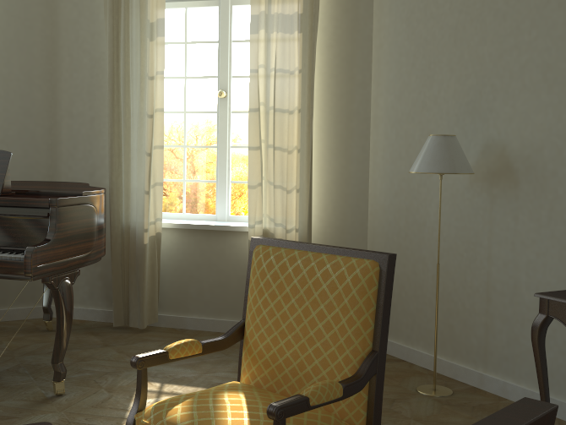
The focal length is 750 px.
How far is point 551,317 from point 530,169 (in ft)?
3.48

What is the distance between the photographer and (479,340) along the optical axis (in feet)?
15.5

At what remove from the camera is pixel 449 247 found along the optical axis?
16.2 ft

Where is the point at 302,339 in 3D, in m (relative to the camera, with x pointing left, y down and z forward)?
(-0.07, 0.45, 2.70)

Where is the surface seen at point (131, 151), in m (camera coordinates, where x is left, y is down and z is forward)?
(1.21, -0.49, 5.93)

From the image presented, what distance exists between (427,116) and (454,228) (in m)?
0.78

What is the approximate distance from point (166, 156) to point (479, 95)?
9.11 feet

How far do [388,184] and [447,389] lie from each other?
1524 millimetres

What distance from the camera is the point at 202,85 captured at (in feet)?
20.4

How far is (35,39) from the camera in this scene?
241 inches

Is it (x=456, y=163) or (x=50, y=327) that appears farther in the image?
(x=50, y=327)

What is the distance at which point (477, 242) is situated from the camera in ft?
15.5

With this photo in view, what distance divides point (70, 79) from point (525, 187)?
3.76 meters

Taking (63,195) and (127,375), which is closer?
(63,195)

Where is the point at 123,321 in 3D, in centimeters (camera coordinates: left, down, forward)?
(128, 88, 599)

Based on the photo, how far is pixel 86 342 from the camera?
554cm

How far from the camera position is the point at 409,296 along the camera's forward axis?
5279 mm

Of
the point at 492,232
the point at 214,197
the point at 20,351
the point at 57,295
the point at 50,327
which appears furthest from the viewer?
the point at 214,197

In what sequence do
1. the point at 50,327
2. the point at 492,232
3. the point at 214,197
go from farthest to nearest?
the point at 214,197, the point at 50,327, the point at 492,232

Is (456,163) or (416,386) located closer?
(456,163)

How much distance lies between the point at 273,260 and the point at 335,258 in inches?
11.3

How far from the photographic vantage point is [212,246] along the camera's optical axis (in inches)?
235

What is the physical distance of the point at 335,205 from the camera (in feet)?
18.7
